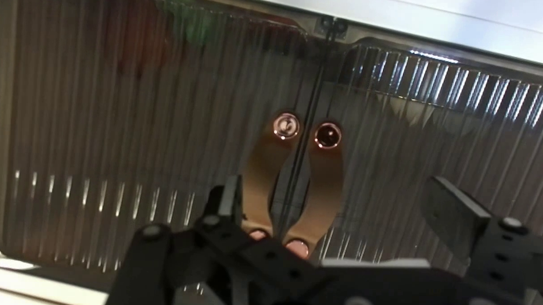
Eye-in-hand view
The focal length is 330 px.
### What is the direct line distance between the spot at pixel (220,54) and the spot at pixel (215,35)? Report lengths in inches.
roughly 0.4 inches

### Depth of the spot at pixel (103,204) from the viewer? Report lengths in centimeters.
roughly 21.6 centimeters

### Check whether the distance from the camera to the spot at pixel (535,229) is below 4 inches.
no

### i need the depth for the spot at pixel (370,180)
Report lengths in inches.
roughly 7.9 inches

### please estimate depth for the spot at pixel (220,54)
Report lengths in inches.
roughly 7.5 inches

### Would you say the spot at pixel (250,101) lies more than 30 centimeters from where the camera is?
no

